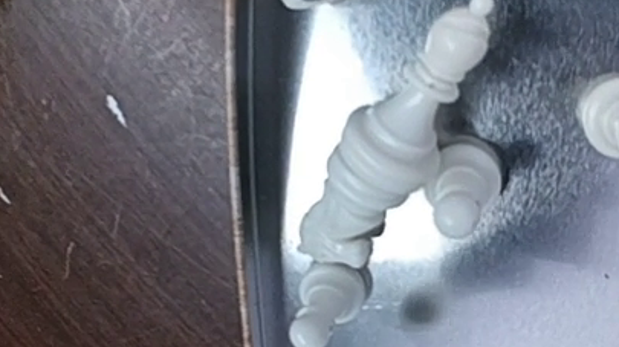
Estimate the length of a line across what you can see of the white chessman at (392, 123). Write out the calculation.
True size ≈ 1.5 cm
Edges: (363, 108), (438, 146)
Size in pixels = √((438 - 363)² + (146 - 108)²) = 84 px
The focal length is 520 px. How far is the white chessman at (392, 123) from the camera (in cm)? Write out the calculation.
Depth = focal length × true size / size in pixels = 520 × 1.5 / 84 = 9.3 cm
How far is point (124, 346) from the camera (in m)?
0.151
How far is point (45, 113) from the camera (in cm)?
12.4
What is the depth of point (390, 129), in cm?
8.9
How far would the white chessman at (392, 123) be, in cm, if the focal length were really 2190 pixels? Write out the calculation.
Depth = focal length × true size / size in pixels = 2190 × 1.5 / 84 = 39.1 cm
